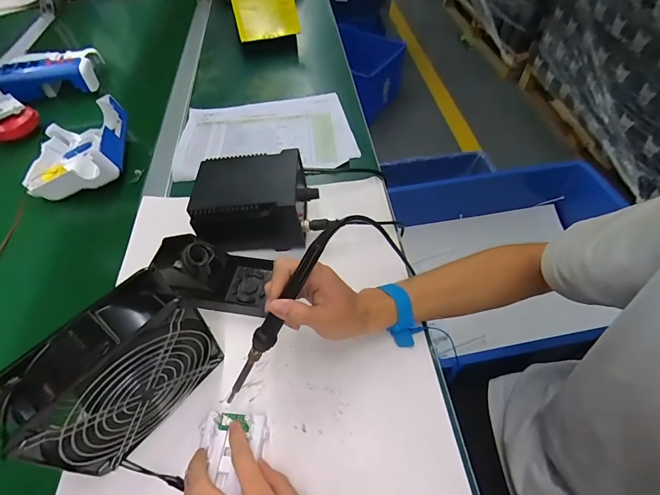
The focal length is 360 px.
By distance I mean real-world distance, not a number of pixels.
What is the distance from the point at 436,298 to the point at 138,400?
316mm

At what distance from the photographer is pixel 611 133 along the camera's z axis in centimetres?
122.4

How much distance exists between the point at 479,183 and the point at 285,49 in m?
0.541

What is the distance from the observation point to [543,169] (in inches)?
31.31

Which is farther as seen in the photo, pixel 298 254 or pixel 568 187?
pixel 568 187

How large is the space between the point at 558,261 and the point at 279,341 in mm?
322

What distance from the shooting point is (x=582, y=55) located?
122.6cm

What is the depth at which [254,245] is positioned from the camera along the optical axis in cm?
49.1

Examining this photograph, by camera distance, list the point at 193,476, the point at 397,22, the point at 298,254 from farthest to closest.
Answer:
the point at 397,22 > the point at 298,254 > the point at 193,476

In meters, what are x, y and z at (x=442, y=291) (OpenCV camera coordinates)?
(0.130, 0.051, 0.413)

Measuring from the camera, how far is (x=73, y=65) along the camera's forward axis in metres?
0.703

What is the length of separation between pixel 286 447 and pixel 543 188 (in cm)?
79.8

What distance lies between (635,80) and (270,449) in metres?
1.434

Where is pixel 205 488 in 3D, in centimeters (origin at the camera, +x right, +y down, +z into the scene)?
(-10.2, 19.8, 29.4)

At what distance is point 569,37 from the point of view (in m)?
1.385

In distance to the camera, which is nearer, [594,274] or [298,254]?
[594,274]

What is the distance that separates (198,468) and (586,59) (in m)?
1.619

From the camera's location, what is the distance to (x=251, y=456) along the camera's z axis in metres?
0.317

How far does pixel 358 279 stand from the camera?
0.535 metres

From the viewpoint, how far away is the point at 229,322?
1.452 ft

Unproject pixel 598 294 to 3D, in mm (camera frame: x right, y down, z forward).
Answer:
(269, 47, 358)

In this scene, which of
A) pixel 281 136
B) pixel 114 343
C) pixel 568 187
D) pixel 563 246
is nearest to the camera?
pixel 114 343

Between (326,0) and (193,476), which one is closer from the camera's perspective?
(193,476)
